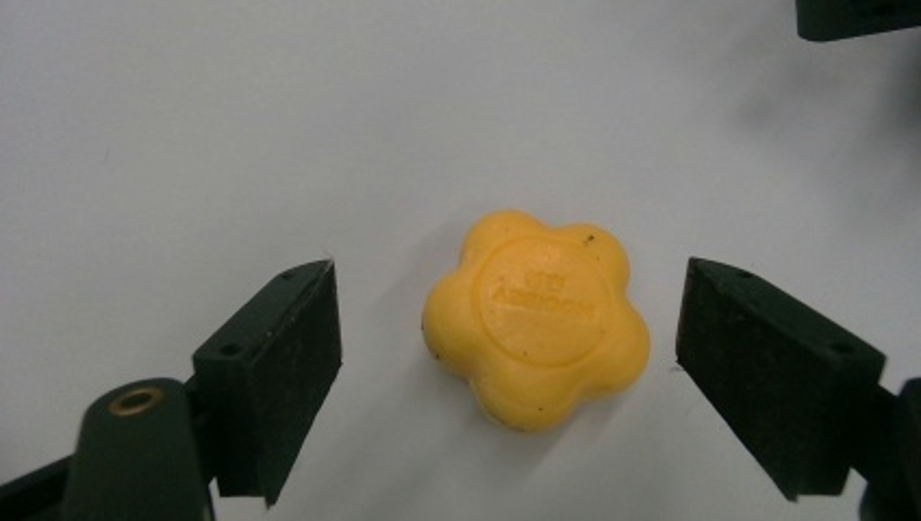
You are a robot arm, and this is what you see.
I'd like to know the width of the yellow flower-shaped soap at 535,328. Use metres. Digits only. 0.059
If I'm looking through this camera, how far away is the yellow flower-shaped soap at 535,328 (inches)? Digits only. 4.9
